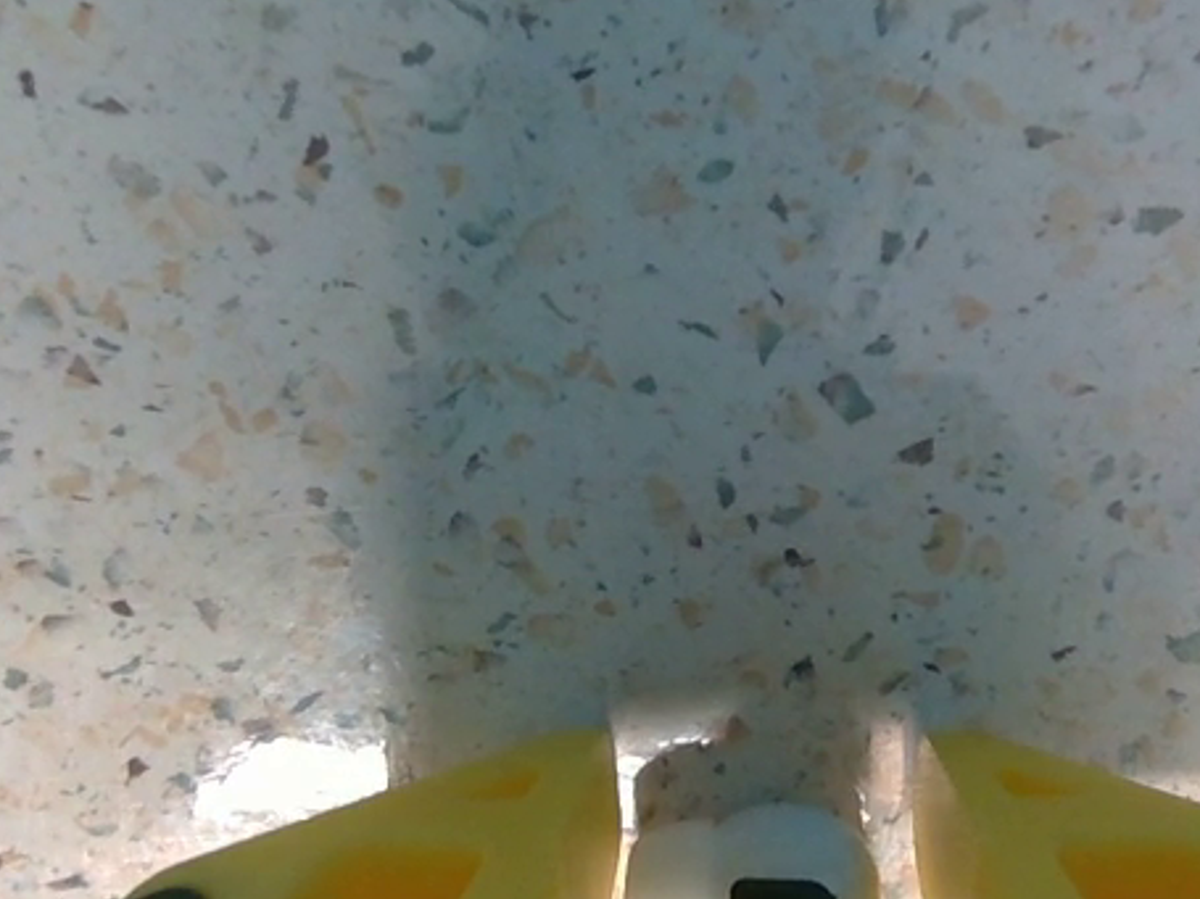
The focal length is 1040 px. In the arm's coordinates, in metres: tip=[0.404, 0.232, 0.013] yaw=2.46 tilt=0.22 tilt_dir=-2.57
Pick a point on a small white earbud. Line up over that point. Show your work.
Small white earbud: pixel (750, 897)
Going straight down, the gripper lands at: (762, 781)
Error right in the picture ≈ -0.001 m
Error up in the picture ≈ -0.003 m
Picture right, in the arm's axes = (cos(yaw), sin(yaw)) = (cos(2.46), sin(2.46)) = (-0.777, 0.630)
Picture up, in the arm's axes = (-sin(yaw), cos(yaw)) = (-0.630, -0.777)
Move = error right · picture right + error up · picture up = -0.001 · (-0.777, 0.630) + (-0.003) · (-0.630, -0.777) = (0.003, 0.002) m
Target = tip + move = (0.404, 0.232) + (0.003, 0.002) = (0.407, 0.234) m
Length of the move = √(0.003² + 0.002²) = 0.004 m
Lined up before the move (within 0.02 m)? 0.004 < 0.02, so yes
